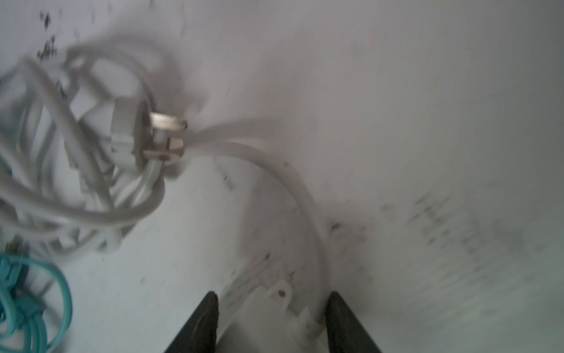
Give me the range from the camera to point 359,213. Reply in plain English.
98 mm from the camera.

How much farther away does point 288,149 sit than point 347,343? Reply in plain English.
36 mm, approximately.

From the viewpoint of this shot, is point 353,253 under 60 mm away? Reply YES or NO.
NO

